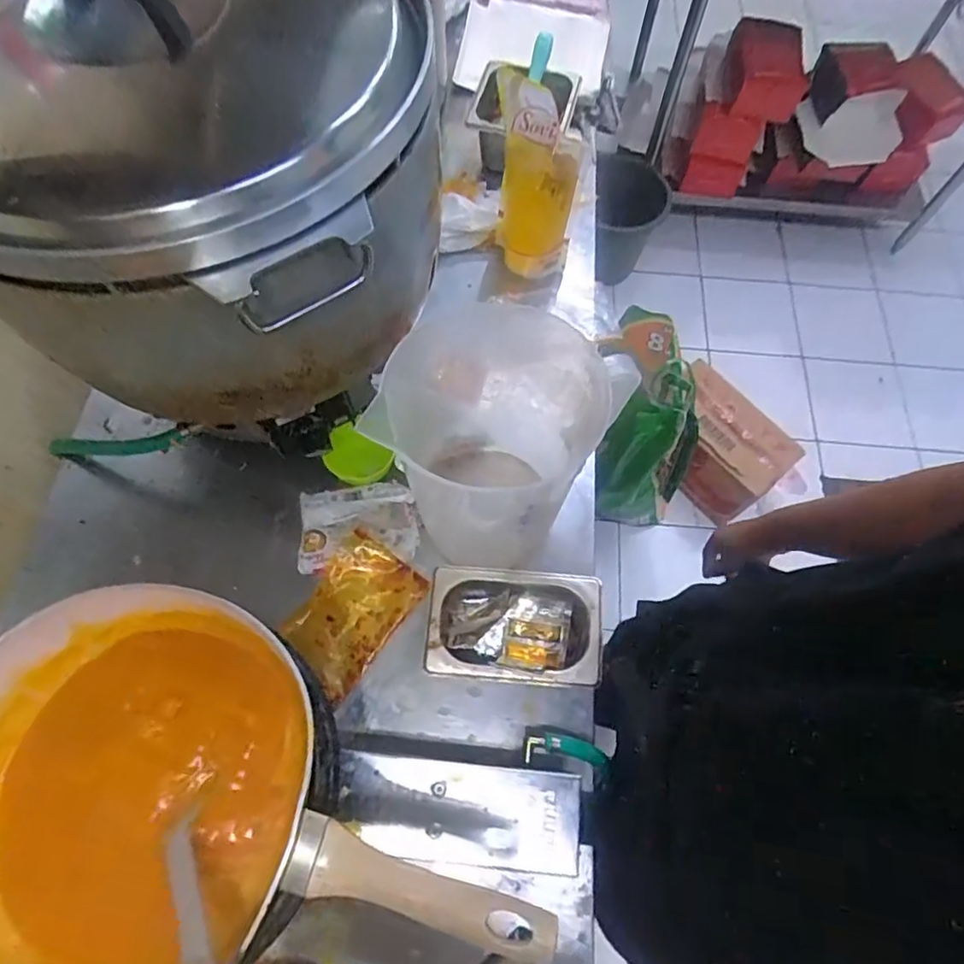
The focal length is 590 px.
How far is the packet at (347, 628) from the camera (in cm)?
68.2
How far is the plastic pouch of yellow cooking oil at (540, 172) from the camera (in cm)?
79.1
